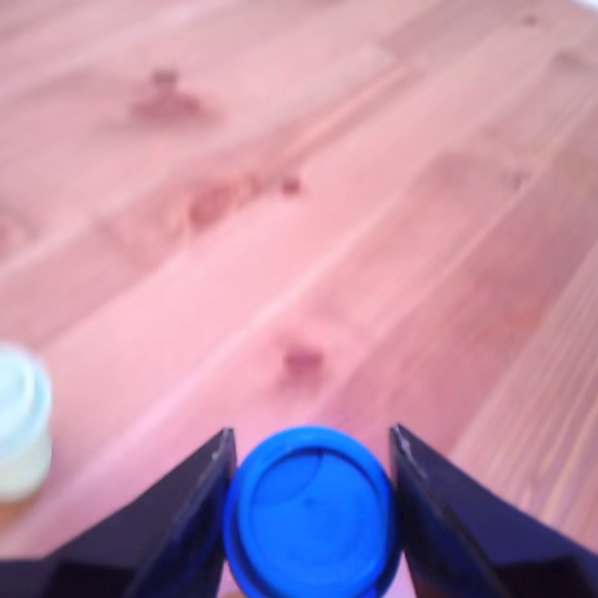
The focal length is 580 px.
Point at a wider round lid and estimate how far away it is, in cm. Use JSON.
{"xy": [310, 511], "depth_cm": 11.2}
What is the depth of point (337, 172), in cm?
30.8
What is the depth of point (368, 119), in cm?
34.0
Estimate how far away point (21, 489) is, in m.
0.18
